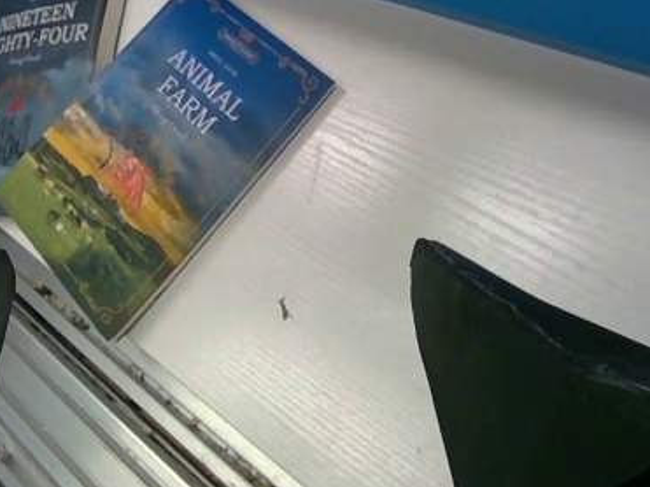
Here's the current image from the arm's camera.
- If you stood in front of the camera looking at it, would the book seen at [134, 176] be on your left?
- no
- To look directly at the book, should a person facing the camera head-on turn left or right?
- right
